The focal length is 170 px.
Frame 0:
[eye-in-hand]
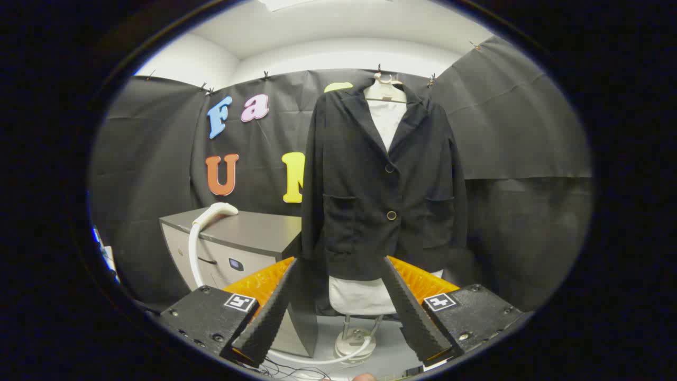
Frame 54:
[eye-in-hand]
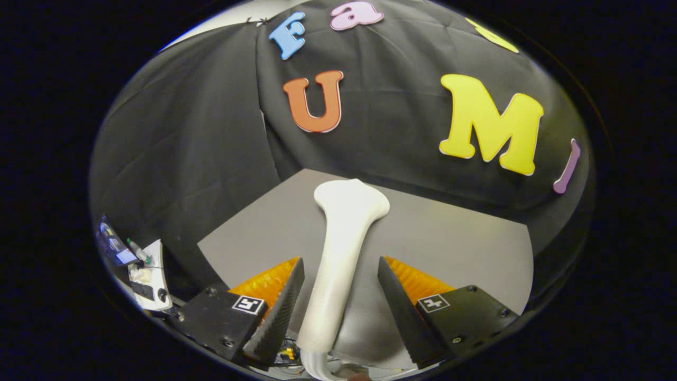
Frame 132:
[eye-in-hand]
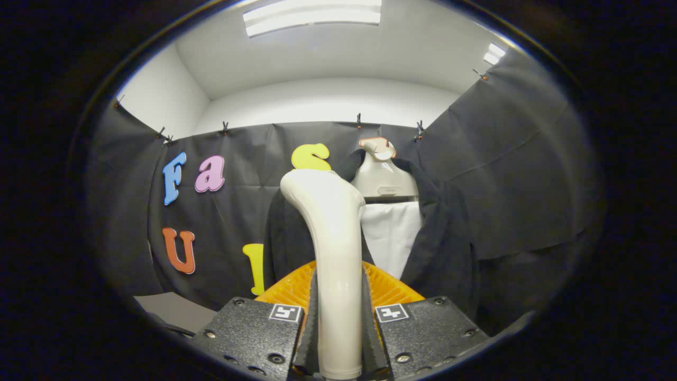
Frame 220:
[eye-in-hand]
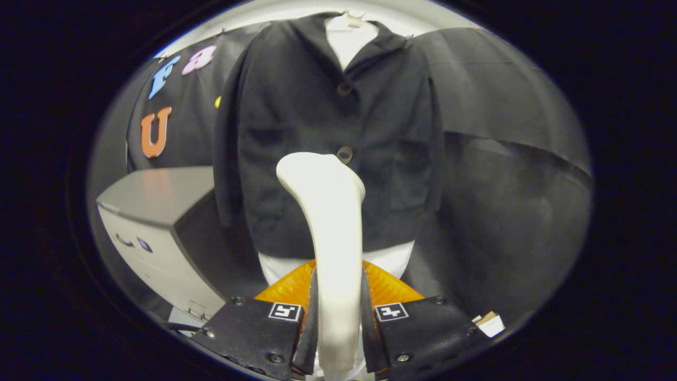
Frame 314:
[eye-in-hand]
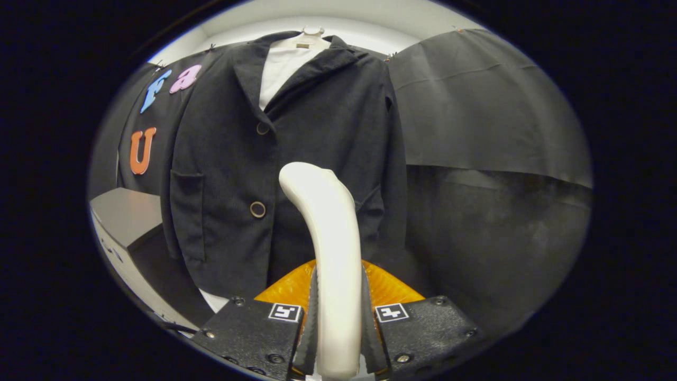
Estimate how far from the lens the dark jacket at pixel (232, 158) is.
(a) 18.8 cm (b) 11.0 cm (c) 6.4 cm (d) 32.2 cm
(a)

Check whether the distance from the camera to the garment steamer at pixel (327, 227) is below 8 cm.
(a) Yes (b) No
(b)

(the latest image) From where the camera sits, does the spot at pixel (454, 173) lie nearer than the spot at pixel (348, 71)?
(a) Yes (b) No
(b)

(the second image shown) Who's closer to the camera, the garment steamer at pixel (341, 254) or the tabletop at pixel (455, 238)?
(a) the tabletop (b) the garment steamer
(b)

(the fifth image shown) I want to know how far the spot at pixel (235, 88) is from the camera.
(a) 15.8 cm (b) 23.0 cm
(a)

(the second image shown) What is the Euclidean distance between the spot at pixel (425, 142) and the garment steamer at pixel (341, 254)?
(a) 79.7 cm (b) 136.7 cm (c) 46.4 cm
(c)

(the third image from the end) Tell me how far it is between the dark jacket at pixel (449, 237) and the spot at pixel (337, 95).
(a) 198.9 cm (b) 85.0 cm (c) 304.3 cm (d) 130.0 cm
(d)

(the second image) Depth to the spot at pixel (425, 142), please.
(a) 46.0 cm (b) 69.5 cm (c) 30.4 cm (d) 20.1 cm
(a)

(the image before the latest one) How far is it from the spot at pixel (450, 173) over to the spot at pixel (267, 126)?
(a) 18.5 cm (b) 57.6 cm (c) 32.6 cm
(b)

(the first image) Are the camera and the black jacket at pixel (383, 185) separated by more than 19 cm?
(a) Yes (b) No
(a)

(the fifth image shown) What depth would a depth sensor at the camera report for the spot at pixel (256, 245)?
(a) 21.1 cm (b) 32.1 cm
(a)

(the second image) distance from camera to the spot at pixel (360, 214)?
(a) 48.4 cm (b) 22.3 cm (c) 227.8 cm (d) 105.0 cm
(b)

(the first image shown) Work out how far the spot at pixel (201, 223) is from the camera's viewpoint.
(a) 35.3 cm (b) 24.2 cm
(a)

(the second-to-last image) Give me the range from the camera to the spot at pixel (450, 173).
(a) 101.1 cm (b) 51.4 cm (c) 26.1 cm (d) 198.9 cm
(b)

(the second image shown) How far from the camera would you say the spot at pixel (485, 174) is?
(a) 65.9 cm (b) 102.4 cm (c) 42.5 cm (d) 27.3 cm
(c)

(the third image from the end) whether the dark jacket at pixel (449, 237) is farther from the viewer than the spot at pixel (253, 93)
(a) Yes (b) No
(b)

